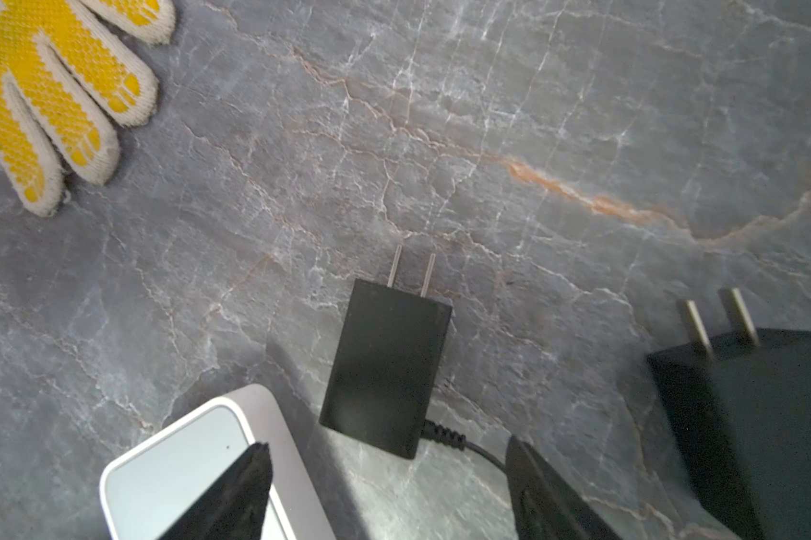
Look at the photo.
Prompt: With col = 1 - int(2 * x / width), which index would the yellow-dotted glove seen at (x=31, y=90) get, column 0 or column 1?
Options: column 0 | column 1
Response: column 1

Prompt: If depth keying removed only the more distant of the black adapter seen at (x=386, y=368) and the yellow-dotted glove seen at (x=31, y=90), would the yellow-dotted glove seen at (x=31, y=90) stay in the picture?
Options: yes | no
Response: no

Prompt: If the centre marker had to be moved to sit on the yellow-dotted glove seen at (x=31, y=90), should the marker go left or right?
Options: right | left
Response: left

